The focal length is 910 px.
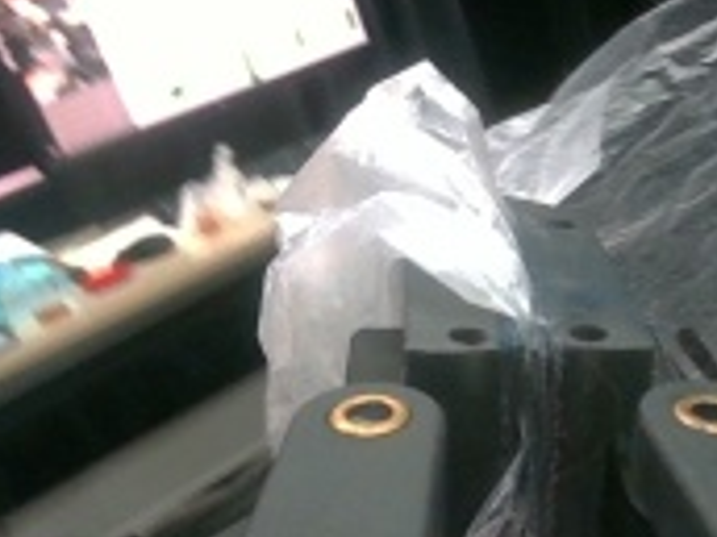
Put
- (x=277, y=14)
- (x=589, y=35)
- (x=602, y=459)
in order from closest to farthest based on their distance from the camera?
(x=602, y=459)
(x=589, y=35)
(x=277, y=14)

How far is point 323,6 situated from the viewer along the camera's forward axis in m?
1.630

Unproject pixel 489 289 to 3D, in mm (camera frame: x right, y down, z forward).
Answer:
(15, 2, 101)

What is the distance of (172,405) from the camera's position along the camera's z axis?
170.8 cm

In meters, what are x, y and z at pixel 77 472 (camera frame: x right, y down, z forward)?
(-0.488, 0.360, 1.603)

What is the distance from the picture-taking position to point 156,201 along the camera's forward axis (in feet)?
5.181

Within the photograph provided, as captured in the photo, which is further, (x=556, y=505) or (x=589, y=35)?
(x=589, y=35)

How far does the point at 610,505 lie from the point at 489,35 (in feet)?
5.460

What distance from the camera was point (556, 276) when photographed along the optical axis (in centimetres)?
10.4

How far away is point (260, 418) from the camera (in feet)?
5.819

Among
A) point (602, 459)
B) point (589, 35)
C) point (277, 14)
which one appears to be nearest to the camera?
point (602, 459)

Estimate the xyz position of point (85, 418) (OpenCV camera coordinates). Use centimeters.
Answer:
(-47.4, 26.6, 161.2)

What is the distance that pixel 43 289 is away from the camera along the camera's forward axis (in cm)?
124.2

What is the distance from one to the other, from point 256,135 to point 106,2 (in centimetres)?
31.9

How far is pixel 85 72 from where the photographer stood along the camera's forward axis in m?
1.507

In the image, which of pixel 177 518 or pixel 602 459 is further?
pixel 177 518

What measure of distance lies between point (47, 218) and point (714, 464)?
1.552 meters

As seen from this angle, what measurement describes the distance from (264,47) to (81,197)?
0.400m

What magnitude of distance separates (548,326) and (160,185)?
155.2 cm

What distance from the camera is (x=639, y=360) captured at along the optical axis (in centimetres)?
8.7

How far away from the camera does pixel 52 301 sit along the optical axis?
1243 millimetres

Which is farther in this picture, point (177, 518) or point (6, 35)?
point (177, 518)
